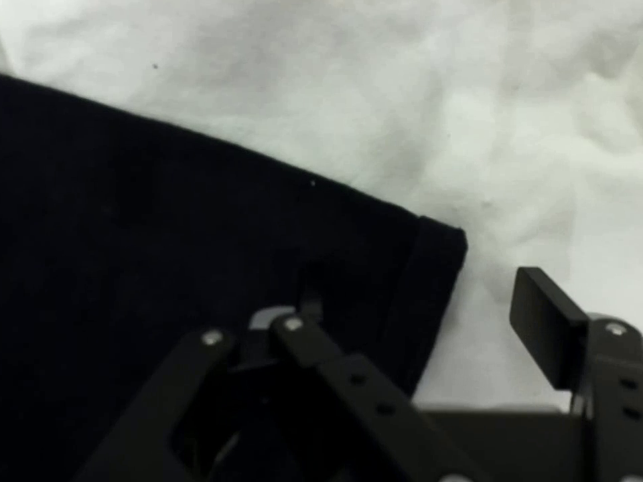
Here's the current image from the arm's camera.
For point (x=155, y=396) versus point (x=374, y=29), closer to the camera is point (x=155, y=396).
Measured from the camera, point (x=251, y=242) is 17 centimetres away.
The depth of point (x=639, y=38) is 16 centimetres.
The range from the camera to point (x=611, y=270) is 17 centimetres.
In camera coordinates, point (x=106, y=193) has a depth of 16 centimetres.
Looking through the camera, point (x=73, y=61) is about 16 centimetres away.
